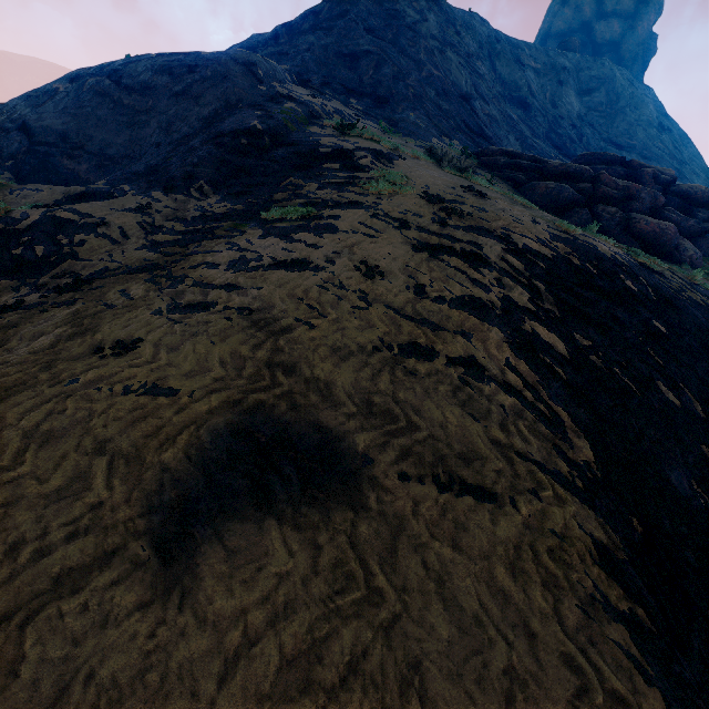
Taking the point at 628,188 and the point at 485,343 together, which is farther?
the point at 628,188

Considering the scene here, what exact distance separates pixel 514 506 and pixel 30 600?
324cm

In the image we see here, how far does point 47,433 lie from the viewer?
2.95 meters

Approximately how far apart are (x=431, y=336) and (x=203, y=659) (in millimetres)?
3716

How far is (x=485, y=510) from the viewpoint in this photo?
2.80 meters

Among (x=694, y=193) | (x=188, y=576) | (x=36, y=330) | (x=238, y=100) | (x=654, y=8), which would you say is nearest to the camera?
(x=188, y=576)

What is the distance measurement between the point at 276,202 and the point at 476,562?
362 inches

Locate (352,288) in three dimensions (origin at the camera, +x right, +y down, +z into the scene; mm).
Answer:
(-25, -982, 5281)

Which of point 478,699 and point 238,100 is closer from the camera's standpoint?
point 478,699

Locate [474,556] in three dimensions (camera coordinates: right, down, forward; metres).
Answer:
(0.84, 1.41, 2.48)

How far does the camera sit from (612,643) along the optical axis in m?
2.24

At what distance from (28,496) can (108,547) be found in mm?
797

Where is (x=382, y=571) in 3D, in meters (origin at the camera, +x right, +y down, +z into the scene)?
(0.18, 1.41, 2.31)

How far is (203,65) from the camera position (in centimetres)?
1656

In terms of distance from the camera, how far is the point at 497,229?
8.09 metres

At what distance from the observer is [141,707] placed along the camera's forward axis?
1.67 metres

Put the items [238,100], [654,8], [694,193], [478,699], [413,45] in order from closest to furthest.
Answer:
[478,699]
[238,100]
[694,193]
[413,45]
[654,8]

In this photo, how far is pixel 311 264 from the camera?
5.92 meters

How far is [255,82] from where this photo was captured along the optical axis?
656 inches

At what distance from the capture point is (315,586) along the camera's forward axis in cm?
216

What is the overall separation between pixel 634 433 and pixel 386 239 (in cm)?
500

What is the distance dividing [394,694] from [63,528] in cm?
222

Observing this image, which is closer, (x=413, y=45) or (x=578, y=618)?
(x=578, y=618)
